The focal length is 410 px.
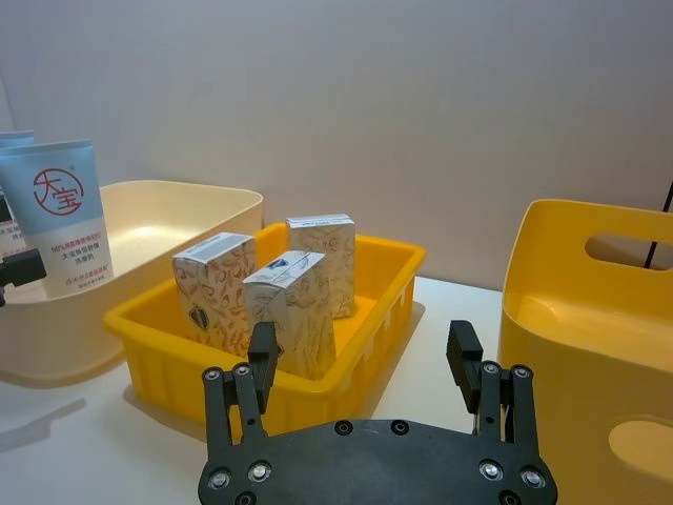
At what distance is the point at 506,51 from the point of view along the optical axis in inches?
16.04

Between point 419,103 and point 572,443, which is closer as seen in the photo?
point 572,443

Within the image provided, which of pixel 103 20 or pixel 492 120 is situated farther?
pixel 103 20

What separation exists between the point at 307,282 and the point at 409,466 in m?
0.188

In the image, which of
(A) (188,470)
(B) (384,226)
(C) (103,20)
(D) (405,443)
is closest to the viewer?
(D) (405,443)

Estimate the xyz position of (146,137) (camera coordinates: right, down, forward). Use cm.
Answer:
(-29.1, -17.6, 62.6)

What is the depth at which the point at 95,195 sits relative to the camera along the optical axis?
36.0 cm

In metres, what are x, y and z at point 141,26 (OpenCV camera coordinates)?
(-0.267, -0.307, 0.557)

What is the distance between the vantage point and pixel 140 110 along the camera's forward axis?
0.613m

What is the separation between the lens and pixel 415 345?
0.391 metres

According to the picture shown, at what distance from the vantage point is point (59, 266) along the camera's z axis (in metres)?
0.344

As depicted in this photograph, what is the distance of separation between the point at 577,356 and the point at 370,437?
0.124 metres

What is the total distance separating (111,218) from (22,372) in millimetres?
332

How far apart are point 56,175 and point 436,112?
0.368m

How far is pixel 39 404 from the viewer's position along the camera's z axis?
0.309 meters

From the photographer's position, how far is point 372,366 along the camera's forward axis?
33.0 centimetres

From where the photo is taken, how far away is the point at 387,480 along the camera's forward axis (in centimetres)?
10.3

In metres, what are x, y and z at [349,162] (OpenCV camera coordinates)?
(0.014, -0.111, 0.512)

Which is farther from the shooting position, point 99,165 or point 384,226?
point 99,165

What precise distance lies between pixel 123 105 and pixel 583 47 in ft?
1.983

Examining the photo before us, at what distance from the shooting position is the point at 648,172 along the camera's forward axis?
398mm

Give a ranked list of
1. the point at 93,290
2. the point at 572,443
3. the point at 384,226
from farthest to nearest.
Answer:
1. the point at 384,226
2. the point at 93,290
3. the point at 572,443

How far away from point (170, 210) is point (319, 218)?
13.36 inches
